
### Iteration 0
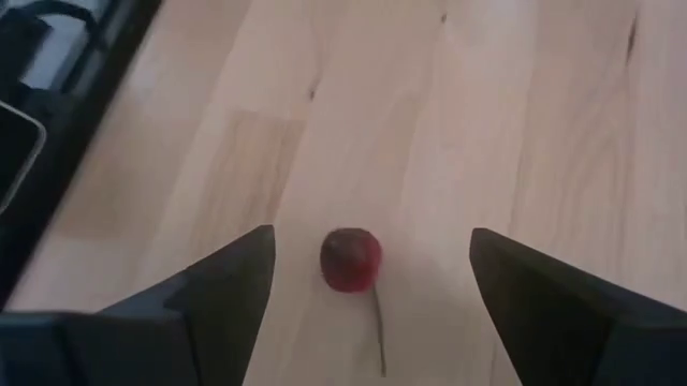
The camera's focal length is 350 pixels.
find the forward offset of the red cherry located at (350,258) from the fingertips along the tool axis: 0.3 inches

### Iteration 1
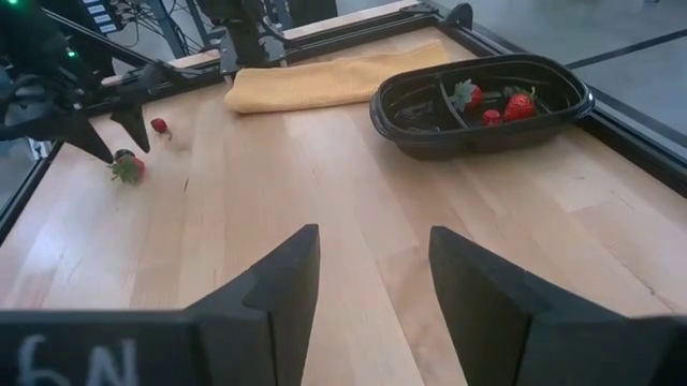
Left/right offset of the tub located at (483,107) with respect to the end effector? right: 6.8 inches
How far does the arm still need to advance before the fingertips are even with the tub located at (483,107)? 14.3 inches
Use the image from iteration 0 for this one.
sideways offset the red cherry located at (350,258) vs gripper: left: 0.3 inches
